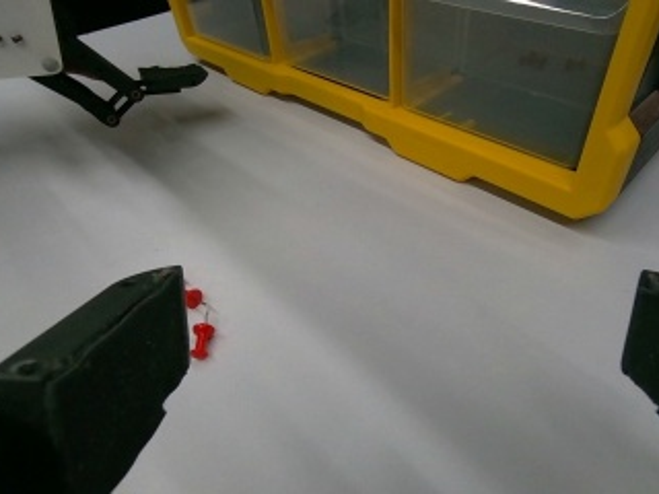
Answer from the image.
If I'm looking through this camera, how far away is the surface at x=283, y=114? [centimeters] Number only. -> 33.8
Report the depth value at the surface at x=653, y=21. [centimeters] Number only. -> 15.2
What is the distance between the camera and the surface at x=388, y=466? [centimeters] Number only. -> 14.5
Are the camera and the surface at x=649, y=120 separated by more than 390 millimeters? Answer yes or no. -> no
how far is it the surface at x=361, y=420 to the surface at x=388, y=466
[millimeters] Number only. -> 18
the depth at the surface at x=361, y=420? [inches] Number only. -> 6.2
